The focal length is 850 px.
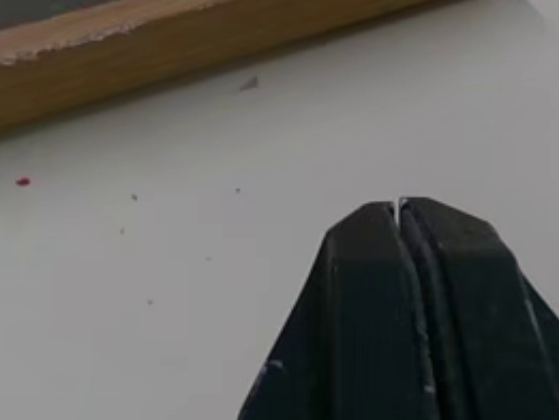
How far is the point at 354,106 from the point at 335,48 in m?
0.021

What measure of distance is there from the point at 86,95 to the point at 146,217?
0.115 feet

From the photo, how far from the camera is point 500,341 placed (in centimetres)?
6.8

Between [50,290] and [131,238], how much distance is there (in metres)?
0.020

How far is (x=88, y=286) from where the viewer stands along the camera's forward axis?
0.571ft

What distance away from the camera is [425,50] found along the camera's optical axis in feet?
0.754

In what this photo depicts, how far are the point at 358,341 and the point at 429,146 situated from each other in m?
0.146

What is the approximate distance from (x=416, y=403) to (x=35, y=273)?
0.410 ft

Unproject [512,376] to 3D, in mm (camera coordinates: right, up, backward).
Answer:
(18, -13, -66)

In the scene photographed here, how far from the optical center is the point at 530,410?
6.3 cm

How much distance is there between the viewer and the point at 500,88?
225 millimetres

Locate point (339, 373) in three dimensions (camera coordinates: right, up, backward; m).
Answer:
(0.005, -0.013, -0.066)

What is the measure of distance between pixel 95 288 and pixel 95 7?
0.211ft

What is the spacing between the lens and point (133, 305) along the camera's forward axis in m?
0.173

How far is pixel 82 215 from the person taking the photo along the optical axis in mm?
183

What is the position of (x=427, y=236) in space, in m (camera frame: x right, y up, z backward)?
(0.014, -0.003, -0.082)

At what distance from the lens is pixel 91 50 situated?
7.42 inches

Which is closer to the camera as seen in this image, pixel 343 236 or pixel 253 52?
pixel 343 236

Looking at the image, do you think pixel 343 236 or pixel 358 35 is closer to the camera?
pixel 343 236

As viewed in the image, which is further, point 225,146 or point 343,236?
point 225,146

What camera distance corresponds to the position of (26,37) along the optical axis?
7.20 inches
